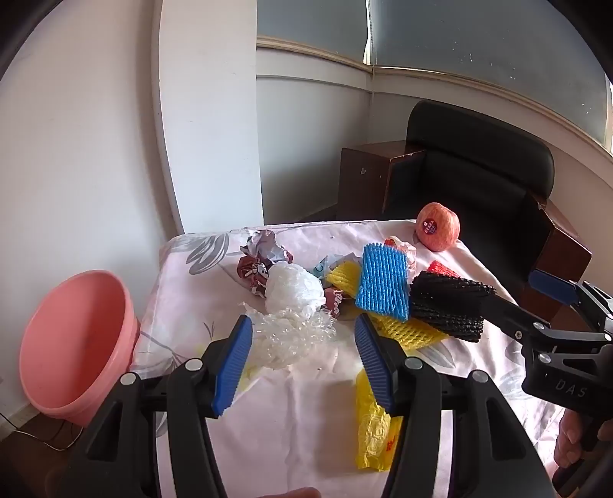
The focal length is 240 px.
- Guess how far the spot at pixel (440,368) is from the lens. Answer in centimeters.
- approximately 19.7 cm
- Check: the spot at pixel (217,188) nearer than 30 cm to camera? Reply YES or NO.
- NO
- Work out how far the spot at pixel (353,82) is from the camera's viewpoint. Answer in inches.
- approximately 40.1 in
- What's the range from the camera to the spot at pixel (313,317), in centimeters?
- approximately 20.0 cm
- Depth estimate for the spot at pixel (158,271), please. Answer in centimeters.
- approximately 66.3 cm
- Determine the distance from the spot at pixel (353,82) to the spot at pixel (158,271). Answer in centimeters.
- approximately 131.2 cm
